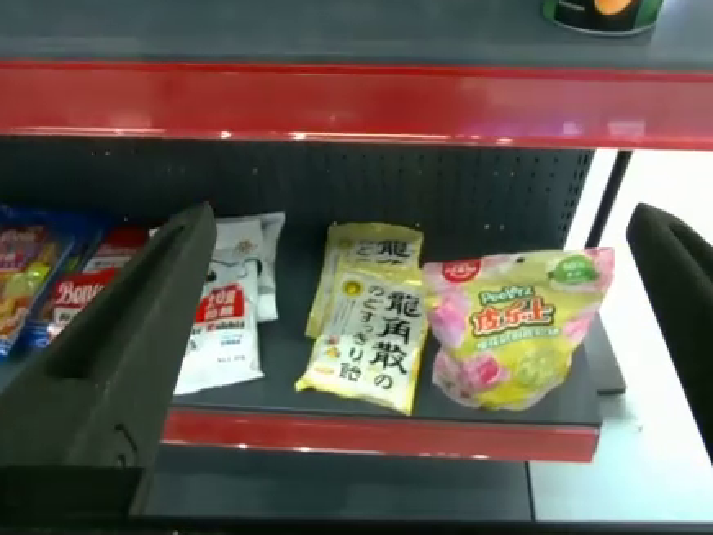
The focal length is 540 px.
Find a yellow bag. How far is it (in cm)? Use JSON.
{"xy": [367, 354], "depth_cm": 61.8}
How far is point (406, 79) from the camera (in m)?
0.277
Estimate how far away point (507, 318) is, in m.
0.523
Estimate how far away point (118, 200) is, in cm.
78.2
